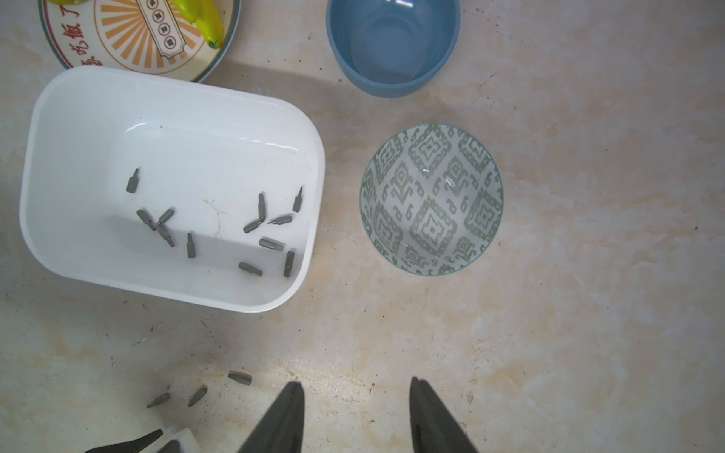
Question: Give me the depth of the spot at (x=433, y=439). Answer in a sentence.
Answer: It's roughly 66 mm from the lens.

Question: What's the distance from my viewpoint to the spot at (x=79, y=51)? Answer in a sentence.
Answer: I'd estimate 255 mm.

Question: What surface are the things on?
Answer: A beige, marble-patterned surface.

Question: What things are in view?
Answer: A white rectangular container, small grey screwdriver-bit-like pieces, a patterned bowl, a blue bowl, a decorated plate with yellow-green items, a partly visible black and white object, and dark gripper fingers.

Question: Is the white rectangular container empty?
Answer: No, it isn't.

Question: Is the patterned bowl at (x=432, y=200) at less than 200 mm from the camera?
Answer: no

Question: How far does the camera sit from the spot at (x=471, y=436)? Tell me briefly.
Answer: Around 266 mm.

